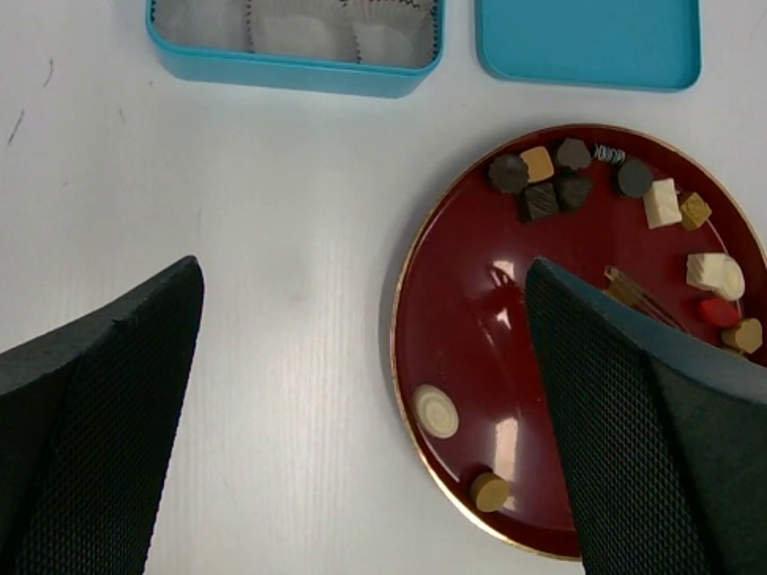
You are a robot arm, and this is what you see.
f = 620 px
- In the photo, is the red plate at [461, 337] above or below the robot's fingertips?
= below
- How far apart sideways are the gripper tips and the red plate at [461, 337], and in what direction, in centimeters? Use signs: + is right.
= 6.3
